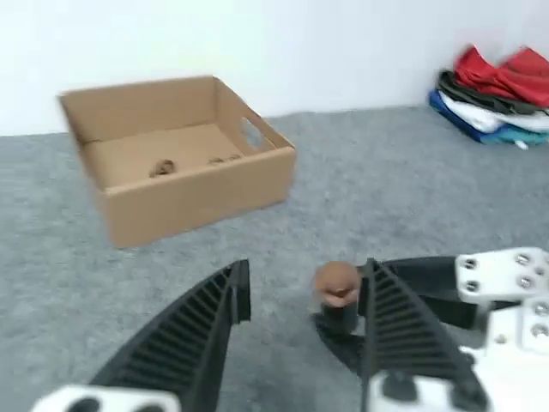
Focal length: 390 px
If I drew a straight line from the surface at column 5, row 44 to the surface at column 504, row 290, how long would it be? Measure in centimetres. A rough figure will do. -> about 49 cm
I want the depth gap: how far behind the surface at column 5, row 44 is the surface at column 256, row 16? Measure in centimetres. A rough figure will do. -> about 9 cm
Can you measure the surface at column 464, row 76 to the surface at column 256, row 16? Measure in centimetres. A rough figure will do. -> about 38 cm
